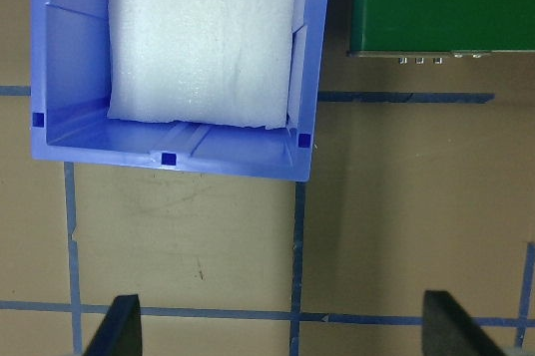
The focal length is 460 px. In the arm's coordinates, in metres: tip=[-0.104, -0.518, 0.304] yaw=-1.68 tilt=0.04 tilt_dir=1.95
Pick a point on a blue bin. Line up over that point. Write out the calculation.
Blue bin: pixel (72, 130)
Spot straight below the gripper: (267, 155)
Gap right in the image ≈ -0.154 m
Gap up in the image ≈ 0.040 m
Image right, in the arm's axes = (cos(yaw), sin(yaw)) = (cos(-1.68), sin(-1.68)) = (-0.109, -0.994)
Image up, in the arm's axes = (-sin(yaw), cos(yaw)) = (0.994, -0.109)
Move = gap right * image right + gap up * image up = -0.154 * (-0.109, -0.994) + 0.040 * (0.994, -0.109) = (0.057, 0.149) m
Goal = tip + move = (-0.104, -0.518) + (0.057, 0.149) = (-0.047, -0.369) m
Distance to move = sqrt(0.057^2 + 0.149^2) = 0.160 m
Lined up already (within 0.02 m)? 0.160 >= 0.02, so no
